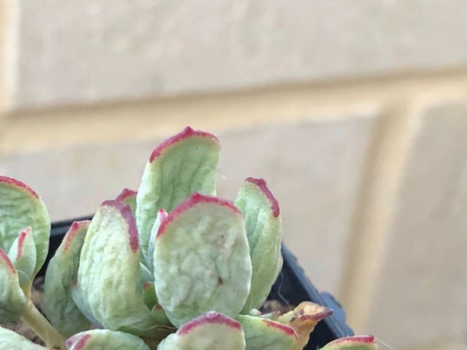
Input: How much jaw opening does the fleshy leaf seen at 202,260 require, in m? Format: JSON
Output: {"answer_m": 0.018}
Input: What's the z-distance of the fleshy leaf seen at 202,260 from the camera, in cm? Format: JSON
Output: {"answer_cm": 21.4}
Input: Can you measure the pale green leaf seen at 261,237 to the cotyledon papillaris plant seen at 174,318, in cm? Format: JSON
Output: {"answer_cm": 2.6}
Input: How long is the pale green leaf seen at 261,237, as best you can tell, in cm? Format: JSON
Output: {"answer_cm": 2.6}
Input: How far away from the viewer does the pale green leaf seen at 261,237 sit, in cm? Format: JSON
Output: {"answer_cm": 23.3}
